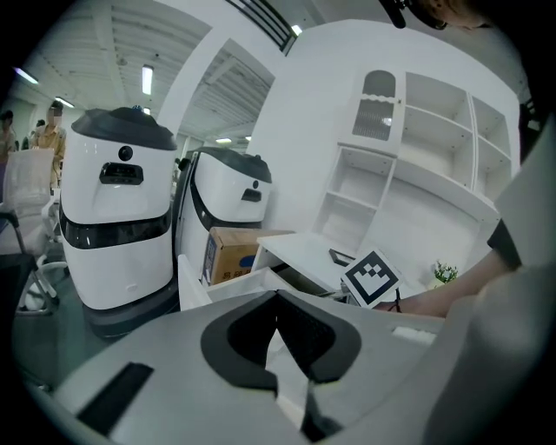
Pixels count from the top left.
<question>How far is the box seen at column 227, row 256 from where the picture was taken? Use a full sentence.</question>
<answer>The scene depth at the box seen at column 227, row 256 is 49.1 cm.</answer>
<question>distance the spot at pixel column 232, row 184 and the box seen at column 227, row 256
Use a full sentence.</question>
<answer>Measured point to point, the spot at pixel column 232, row 184 and the box seen at column 227, row 256 are 39.8 cm apart.</answer>
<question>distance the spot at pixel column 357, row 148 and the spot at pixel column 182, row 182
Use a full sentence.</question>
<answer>The distance from the spot at pixel column 357, row 148 to the spot at pixel column 182, row 182 is 110.3 cm.</answer>
